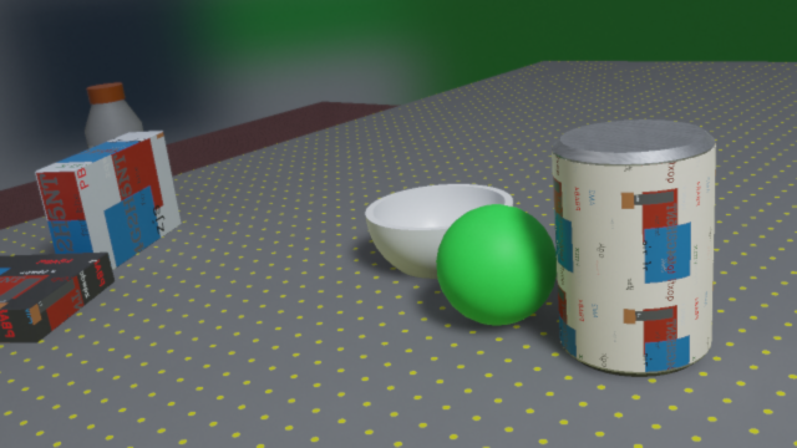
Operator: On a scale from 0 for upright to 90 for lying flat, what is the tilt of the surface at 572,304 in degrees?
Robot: 0
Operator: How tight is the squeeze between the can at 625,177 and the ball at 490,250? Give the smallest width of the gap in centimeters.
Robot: 0.7
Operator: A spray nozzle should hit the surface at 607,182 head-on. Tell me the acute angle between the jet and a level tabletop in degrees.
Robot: 0
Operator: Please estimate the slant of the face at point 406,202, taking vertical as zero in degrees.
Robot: 6
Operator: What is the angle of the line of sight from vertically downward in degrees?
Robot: 72
